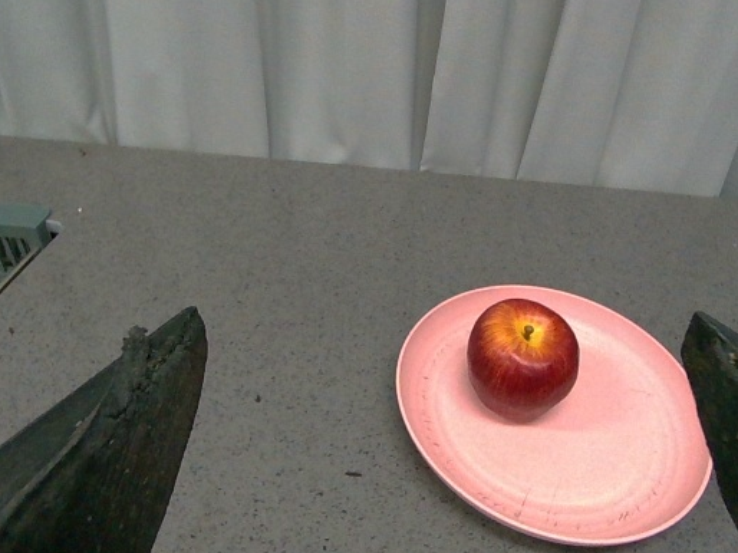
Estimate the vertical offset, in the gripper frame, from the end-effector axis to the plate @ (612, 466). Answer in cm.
Down 27.7 cm
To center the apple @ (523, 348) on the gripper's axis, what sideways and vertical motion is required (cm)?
Right 8.4 cm, then down 20.4 cm
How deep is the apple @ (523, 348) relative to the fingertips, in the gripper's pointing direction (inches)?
8.7 in
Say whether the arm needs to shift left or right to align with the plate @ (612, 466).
Right
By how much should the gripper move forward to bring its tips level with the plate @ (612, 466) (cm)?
18.0 cm
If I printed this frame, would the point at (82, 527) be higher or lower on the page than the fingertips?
Lower
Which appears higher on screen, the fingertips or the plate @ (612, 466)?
The fingertips
